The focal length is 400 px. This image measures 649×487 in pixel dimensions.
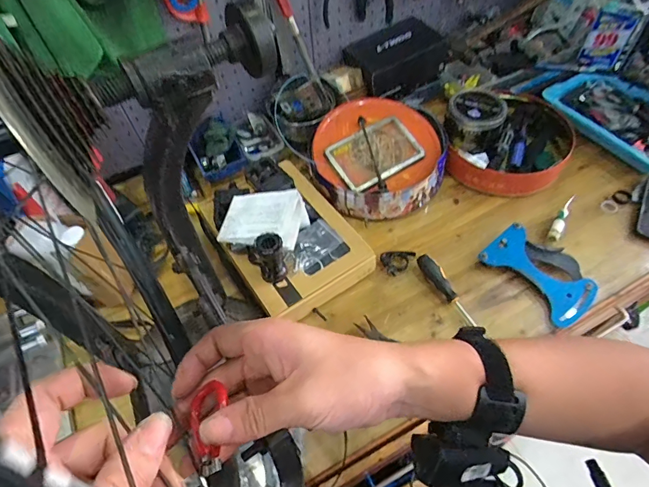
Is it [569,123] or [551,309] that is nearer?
[551,309]

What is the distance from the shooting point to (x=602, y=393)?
0.27 metres

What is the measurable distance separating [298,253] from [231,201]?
0.573ft

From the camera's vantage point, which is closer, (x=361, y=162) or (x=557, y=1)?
(x=361, y=162)

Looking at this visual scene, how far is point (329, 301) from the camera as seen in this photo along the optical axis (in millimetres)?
744

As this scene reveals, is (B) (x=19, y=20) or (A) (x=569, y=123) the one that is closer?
(B) (x=19, y=20)

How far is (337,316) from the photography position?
735 mm

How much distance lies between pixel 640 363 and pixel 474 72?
0.95 metres

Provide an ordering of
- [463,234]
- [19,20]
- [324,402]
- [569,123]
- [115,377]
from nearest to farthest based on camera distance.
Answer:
1. [115,377]
2. [324,402]
3. [19,20]
4. [463,234]
5. [569,123]

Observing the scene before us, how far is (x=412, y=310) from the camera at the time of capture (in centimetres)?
74.3

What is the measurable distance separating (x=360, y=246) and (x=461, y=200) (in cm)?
29.1

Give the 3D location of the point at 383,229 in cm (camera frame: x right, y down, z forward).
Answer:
(13.1, -3.1, 89.2)

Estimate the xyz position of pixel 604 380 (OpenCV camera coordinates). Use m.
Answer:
(0.192, 0.094, 0.278)

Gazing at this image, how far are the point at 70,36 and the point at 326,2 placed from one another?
1.680 ft

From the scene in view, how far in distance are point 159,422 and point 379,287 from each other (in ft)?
1.95

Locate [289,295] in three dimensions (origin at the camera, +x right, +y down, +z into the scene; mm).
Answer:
(-61, 91, 709)

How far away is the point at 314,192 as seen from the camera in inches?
32.80

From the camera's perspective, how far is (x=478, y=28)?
106.7cm

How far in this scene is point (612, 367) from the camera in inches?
11.30

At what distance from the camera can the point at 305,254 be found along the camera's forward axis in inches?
29.63

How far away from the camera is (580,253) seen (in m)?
0.79

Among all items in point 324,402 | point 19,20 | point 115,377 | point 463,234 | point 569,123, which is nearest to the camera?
point 115,377

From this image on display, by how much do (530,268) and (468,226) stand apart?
146mm
